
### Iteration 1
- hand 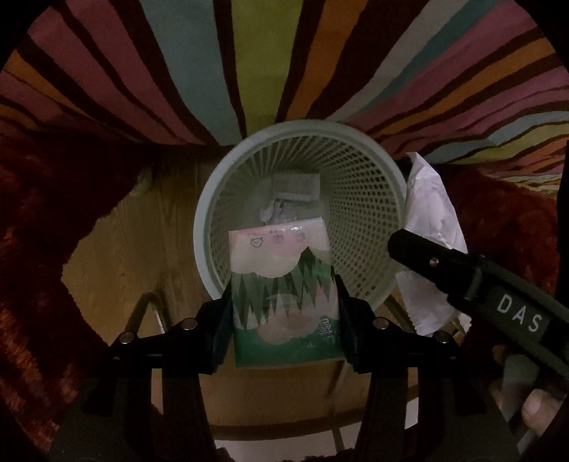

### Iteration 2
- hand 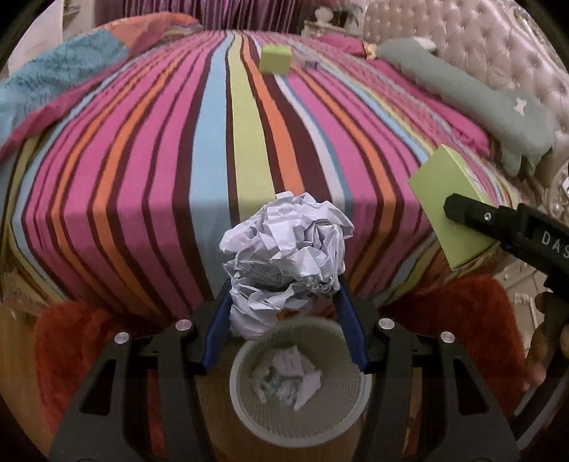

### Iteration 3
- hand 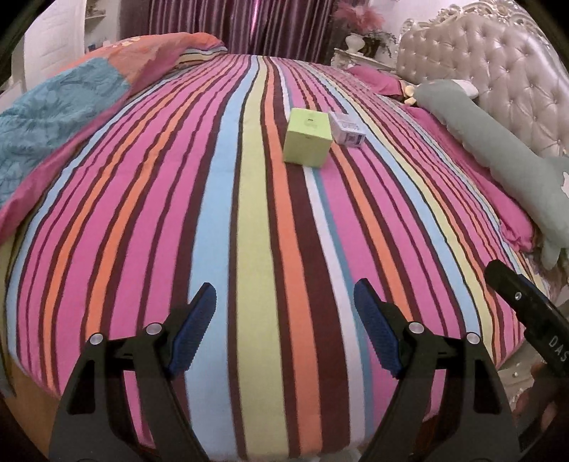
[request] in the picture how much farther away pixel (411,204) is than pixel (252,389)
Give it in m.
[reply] About 0.151 m
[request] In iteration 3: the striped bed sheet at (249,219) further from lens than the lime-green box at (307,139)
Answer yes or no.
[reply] No
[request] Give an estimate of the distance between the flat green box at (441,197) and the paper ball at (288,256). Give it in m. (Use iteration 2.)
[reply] About 0.125 m
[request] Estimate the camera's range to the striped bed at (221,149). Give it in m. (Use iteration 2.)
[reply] About 0.185 m
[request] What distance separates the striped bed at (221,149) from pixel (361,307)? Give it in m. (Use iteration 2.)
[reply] About 0.173 m
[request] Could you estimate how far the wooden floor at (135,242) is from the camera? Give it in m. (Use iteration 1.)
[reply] About 0.408 m
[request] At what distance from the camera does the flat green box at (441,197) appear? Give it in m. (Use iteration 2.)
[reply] About 0.128 m
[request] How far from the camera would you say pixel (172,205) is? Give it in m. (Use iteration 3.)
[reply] About 0.203 m
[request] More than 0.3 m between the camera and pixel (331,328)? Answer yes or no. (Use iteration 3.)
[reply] No
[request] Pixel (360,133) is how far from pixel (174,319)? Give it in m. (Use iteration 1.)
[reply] About 0.539 m
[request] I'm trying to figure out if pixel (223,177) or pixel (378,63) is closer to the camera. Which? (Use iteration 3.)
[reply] Pixel (223,177)
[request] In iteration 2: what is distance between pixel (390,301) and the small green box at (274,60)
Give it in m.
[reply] About 0.513 m
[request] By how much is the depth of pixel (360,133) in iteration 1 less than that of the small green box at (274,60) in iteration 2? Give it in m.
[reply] 0.101 m
